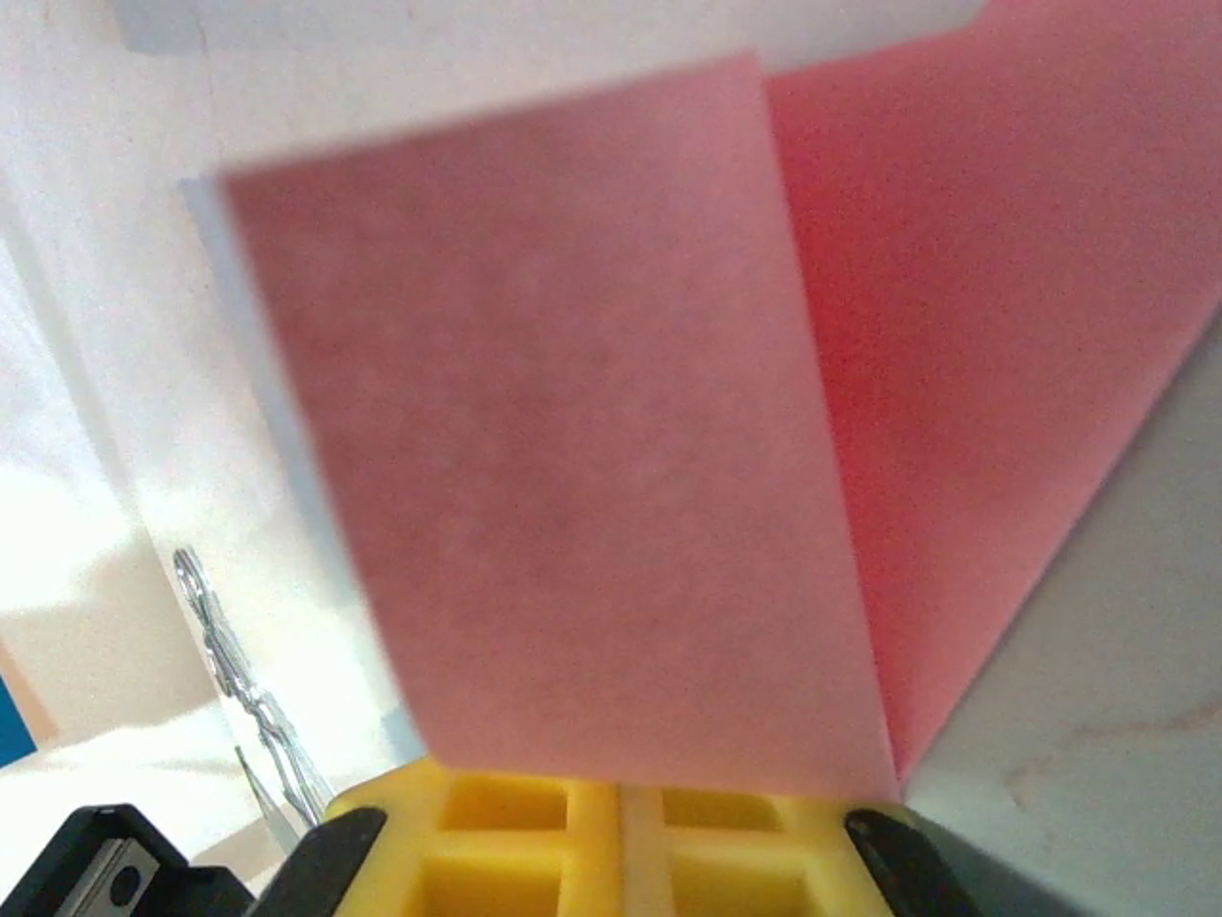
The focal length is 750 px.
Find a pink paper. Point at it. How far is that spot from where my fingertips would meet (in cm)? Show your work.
Where the fingertips would meet: at (618, 726), depth ≈ 9.4 cm
Pink paper: at (1003, 180), depth ≈ 4.3 cm
Forward = object depth − fingertip depth = 4.3 − 9.4 = -5.1 cm
Right of the fingertips ≈ 2.1 cm
Down from the fingertips ≈ -5.0 cm
Distance = √(forward² + right² + down²) = √((-5.1)² + 2.1² + (-5.0)²) = 7.4 cm
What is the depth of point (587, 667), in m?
0.067
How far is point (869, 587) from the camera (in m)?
0.060
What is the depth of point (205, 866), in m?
0.145
